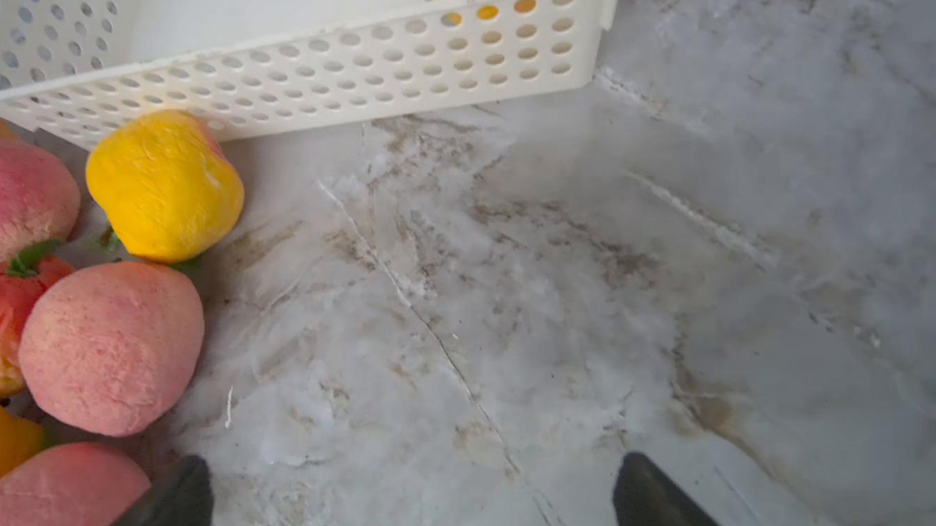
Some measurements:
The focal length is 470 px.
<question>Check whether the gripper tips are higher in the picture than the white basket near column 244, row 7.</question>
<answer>no</answer>
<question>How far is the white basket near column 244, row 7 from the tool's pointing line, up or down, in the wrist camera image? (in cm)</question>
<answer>up: 6.1 cm</answer>
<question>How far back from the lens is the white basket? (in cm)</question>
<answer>32.4 cm</answer>
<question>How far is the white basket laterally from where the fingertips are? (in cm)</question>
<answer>left: 11.9 cm</answer>
